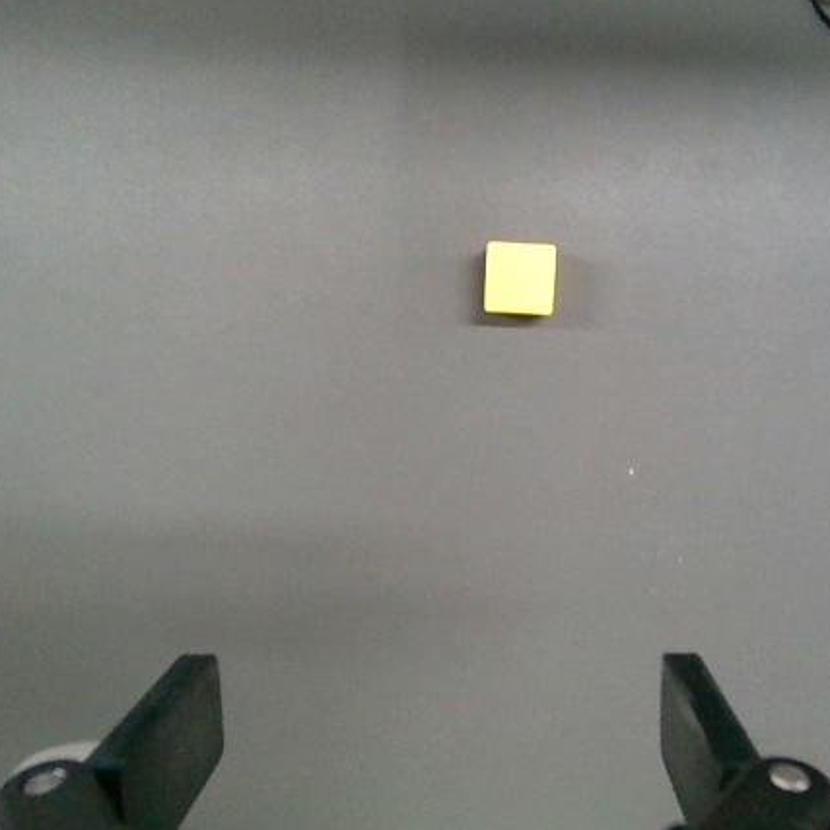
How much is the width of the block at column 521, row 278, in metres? 0.055m
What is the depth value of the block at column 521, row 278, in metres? 0.547m
